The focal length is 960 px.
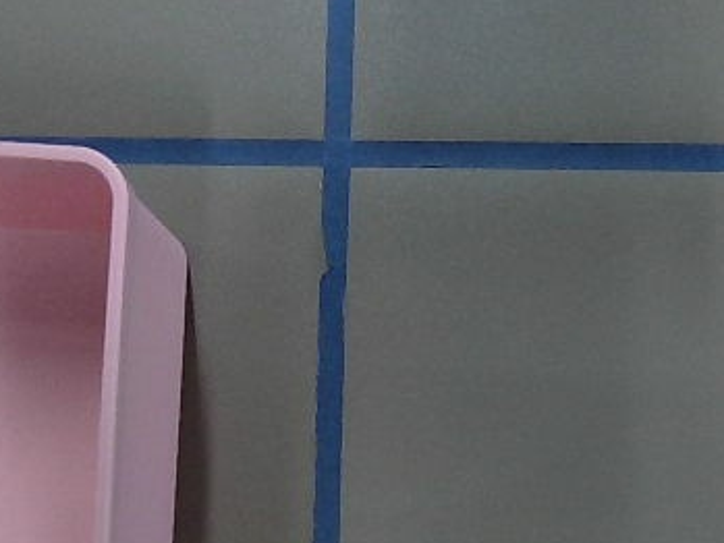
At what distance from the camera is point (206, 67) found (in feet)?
1.222

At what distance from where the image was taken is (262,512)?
1.167 ft

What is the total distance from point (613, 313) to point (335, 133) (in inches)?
4.90

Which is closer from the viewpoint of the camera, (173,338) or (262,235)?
(173,338)

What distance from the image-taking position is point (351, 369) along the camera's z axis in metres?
0.359

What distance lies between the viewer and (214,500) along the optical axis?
35.7 centimetres

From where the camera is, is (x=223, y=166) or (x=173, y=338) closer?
(x=173, y=338)

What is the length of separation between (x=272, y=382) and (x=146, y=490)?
0.239 feet

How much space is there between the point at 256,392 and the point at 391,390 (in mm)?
51

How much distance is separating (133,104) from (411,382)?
149mm

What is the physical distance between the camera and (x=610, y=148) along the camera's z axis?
36.1cm

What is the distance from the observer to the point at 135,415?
282 mm

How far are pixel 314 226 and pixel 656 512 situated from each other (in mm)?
166

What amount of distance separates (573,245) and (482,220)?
0.035 metres

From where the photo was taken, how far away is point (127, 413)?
272mm

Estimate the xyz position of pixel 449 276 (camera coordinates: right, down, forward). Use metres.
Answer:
(0.033, 0.002, 0.360)

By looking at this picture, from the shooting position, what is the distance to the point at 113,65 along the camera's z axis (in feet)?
1.230

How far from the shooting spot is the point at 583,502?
0.349 m

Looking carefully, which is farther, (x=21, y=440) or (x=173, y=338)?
(x=21, y=440)

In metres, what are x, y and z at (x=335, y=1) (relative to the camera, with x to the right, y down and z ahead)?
(-0.010, -0.102, 0.372)

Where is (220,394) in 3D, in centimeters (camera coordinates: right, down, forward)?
(-5.3, 4.7, 36.1)
